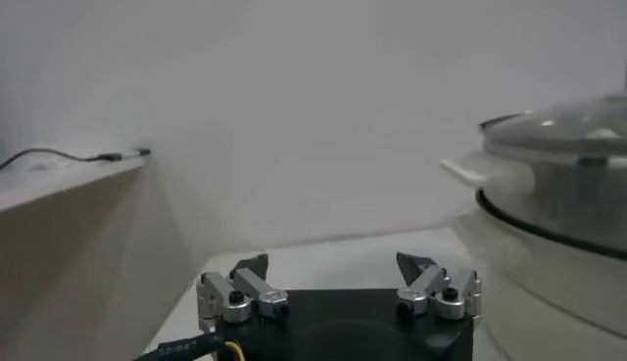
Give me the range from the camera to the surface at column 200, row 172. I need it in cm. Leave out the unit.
61.0
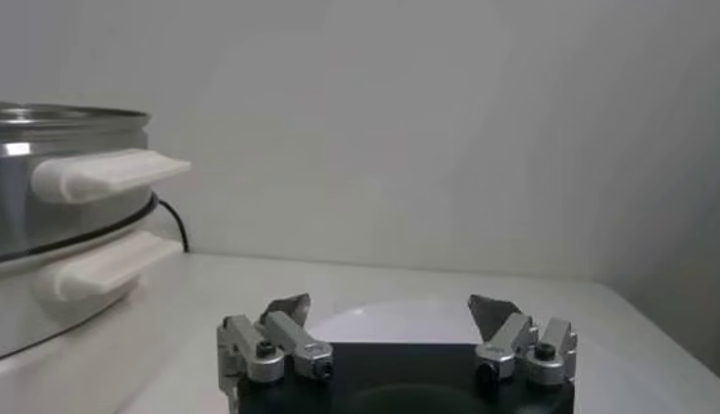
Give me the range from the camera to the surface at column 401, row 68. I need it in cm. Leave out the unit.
56.9
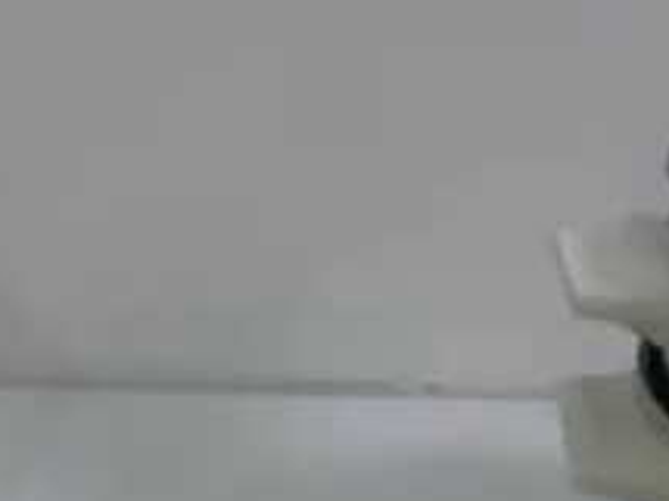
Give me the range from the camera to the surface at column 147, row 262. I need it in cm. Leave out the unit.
69.1
